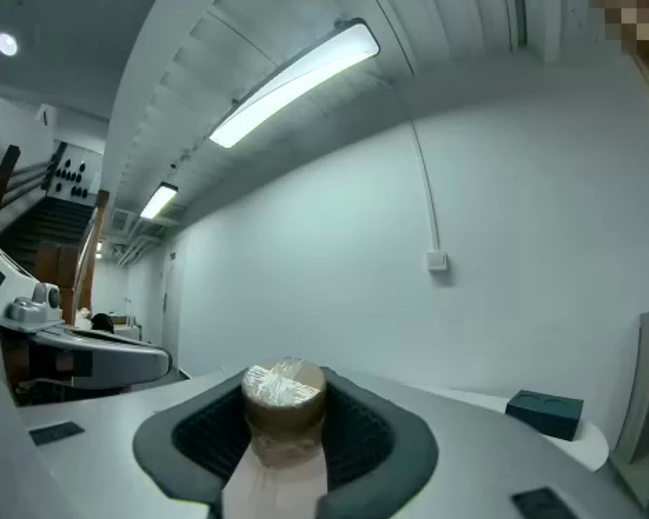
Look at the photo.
For the point at [236, 336] versus the point at [405, 185], closer to the camera is the point at [405, 185].
The depth at the point at [478, 273] is 0.86 m.
The depth of the point at [300, 314] is 1.38 m.
Comparing the point at [195, 264] with the point at [174, 271], the object at greater depth is the point at [174, 271].
The camera's distance to the point at [414, 236] comes out to 1.06 m.
Straight-line distance, the point at [174, 271] to the point at [300, 314]: 3.02 m.
